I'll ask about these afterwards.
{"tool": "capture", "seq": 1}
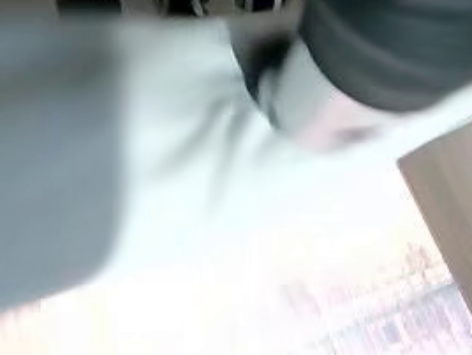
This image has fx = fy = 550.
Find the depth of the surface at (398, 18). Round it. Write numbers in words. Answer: eight centimetres
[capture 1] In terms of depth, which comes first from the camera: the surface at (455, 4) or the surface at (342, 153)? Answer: the surface at (455, 4)
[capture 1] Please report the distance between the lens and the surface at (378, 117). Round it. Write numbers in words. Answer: eleven centimetres
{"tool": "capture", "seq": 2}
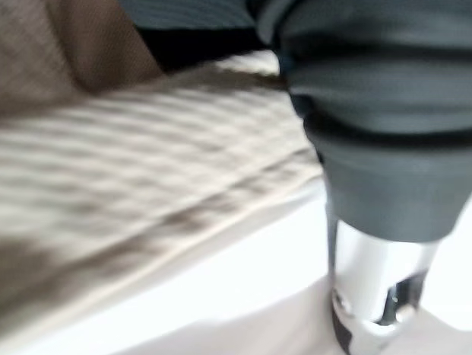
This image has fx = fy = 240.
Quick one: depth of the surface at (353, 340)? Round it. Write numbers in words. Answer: eleven centimetres
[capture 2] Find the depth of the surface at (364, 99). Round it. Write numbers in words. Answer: seven centimetres
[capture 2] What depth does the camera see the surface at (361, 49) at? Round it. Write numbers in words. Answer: six centimetres
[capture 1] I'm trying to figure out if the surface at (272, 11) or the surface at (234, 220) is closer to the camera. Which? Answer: the surface at (272, 11)
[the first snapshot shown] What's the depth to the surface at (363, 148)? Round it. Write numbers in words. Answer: thirteen centimetres
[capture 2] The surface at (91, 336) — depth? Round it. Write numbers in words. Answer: nine centimetres
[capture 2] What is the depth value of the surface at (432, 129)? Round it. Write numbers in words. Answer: seven centimetres
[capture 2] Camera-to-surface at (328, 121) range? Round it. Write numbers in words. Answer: eight centimetres
